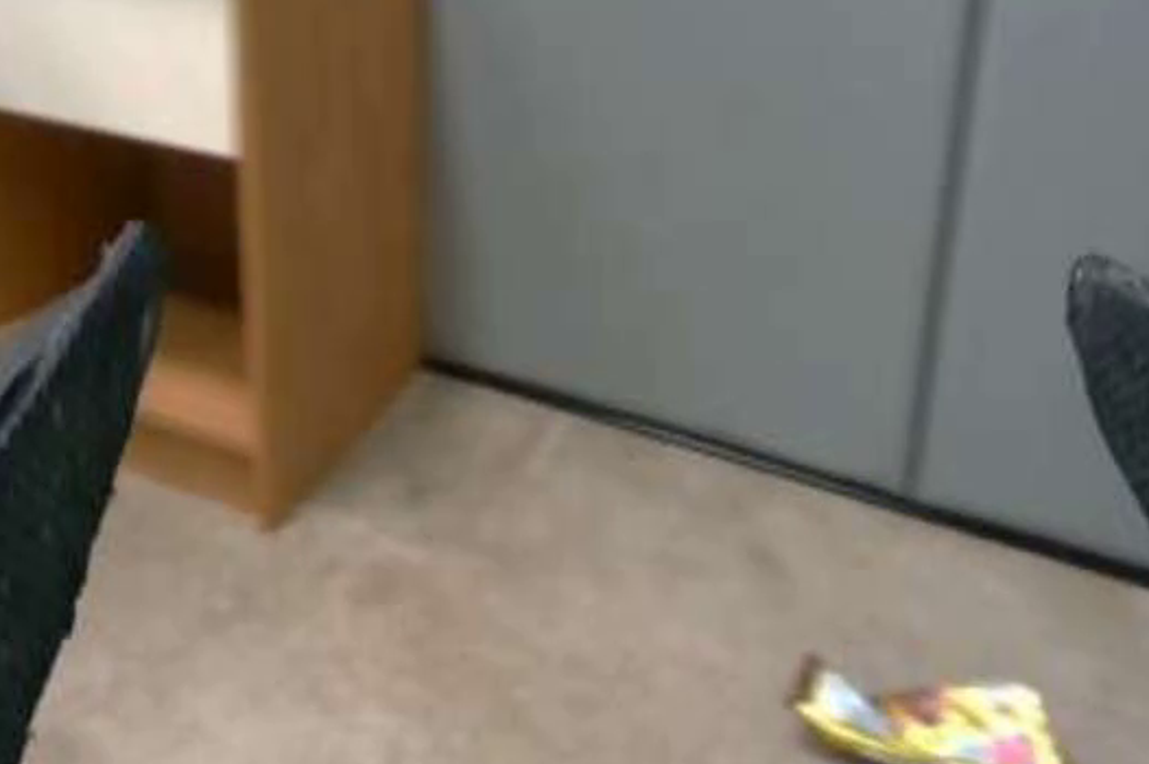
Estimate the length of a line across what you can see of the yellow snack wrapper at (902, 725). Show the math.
True size ≈ 19.2 cm
Edges: (795, 712), (1055, 745)
Apparent size = √((1055 - 795)² + (745 - 712)²) = 262 px
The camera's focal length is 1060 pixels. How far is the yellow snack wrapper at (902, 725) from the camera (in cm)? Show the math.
Distance from the camera = focal length × true size / apparent size = 1060 × 19.2 / 262 = 77.7 cm
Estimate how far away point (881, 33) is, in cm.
97.0
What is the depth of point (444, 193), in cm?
120.5
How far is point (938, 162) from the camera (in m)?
0.976
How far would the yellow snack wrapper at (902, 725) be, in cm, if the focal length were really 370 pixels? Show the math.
Distance from the camera = focal length × true size / apparent size = 370 × 19.2 / 262 = 27.1 cm
